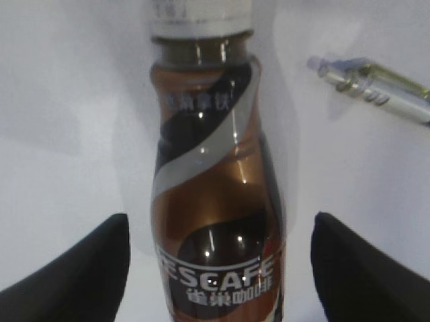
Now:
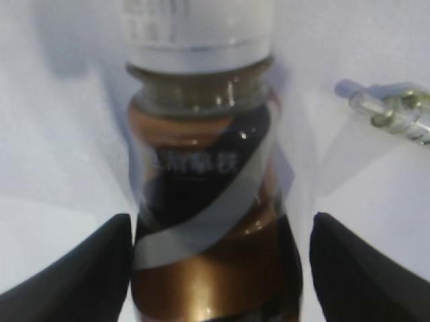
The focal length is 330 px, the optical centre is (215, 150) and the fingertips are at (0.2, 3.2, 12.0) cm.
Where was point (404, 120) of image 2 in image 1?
[360, 85]
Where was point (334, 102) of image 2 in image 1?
[307, 74]
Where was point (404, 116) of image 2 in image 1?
[360, 82]
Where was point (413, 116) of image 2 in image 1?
[367, 82]
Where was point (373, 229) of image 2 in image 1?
[348, 185]
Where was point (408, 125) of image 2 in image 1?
[363, 89]
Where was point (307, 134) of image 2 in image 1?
[287, 101]
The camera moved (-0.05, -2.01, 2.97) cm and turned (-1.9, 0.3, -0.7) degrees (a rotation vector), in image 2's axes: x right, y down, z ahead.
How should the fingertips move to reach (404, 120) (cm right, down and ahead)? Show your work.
Match in image 1: (360, 85)
Lens distortion: small
Corrected for the turn = (360, 85) rotated by (1.9, -0.3, 0.7) degrees = (360, 75)
Shift in y = 75 - 120 = -45 px
Pixels from centre = 75 - 150 = -75 px
Depth = (focal length * move down - pixels from centre * move ahead) / shift = (330 * (-2.01) - (-75) * 2.97) / (-45) = (-663.3 - (-222.75)) / (-45) = -440.55 / (-45) = 9.8 cm
Right of the camera = (x - centre x) * depth / focal length = (404 - 215) * 9.8 / 330 = 5.6 cm
Down from the camera = (y - centre y) * depth / focal length = (120 - 150) * 9.8 / 330 = -0.9 cm
From the fingertips = (right, down, depth) - fingertips = (5.6, -0.9, 9.8) - (0.2, 3.2, 12.0) = (5.4, -4.1, -2.2) cm
If I closed now, would that point be between the fingertips? no
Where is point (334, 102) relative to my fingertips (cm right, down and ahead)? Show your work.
Match in image 1: (307, 74)
Lens distortion: small
Corrected for the turn = (307, 74) rotated by (1.9, -0.3, 0.7) degrees = (307, 64)
Shift in y = 64 - 102 = -38 px
Pixels from centre = 64 - 150 = -86 px
Depth = (focal length * move down - pixels from centre * move ahead) / shift = (330 * (-2.01) - (-86) * 2.97) / (-38) = (-663.3 - (-255.42)) / (-38) = -407.88 / (-38) = 10.7 cm
Right of the camera = (x - centre x) * depth / focal length = (334 - 215) * 10.7 / 330 = 3.9 cm
Down from the camera = (y - centre y) * depth / focal length = (102 - 150) * 10.7 / 330 = -1.6 cm
From the fingertips = (right, down, depth) - fingertips = (3.9, -1.6, 10.7) - (0.2, 3.2, 12.0) = (3.7, -4.8, -1.3) cm
If I closed now, would that point be between the fingertips? no
